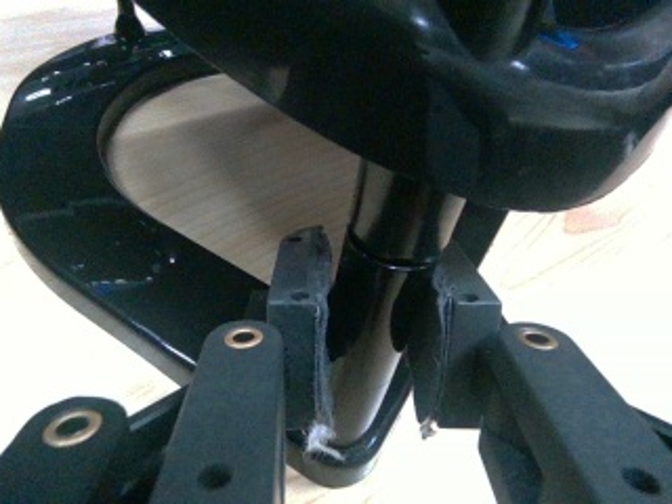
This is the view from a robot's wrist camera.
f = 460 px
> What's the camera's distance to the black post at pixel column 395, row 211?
Estimated at 0.076 m.
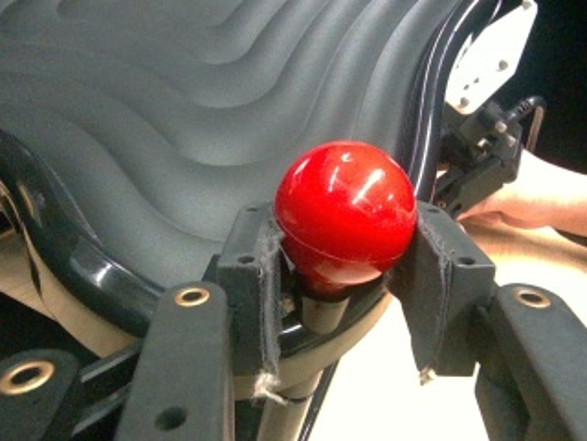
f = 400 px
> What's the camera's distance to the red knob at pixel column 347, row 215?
Estimated at 0.084 m.
